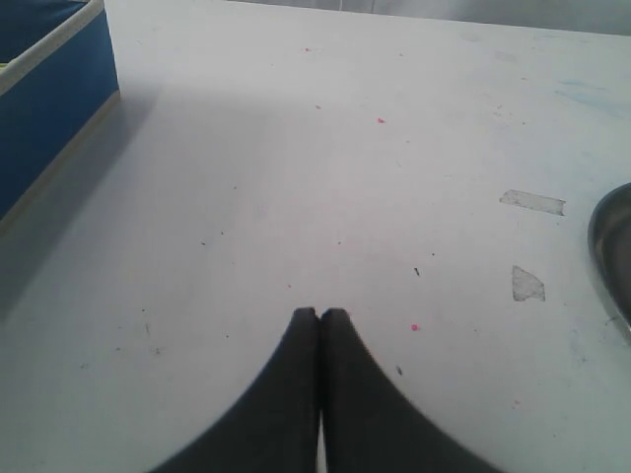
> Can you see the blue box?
yes
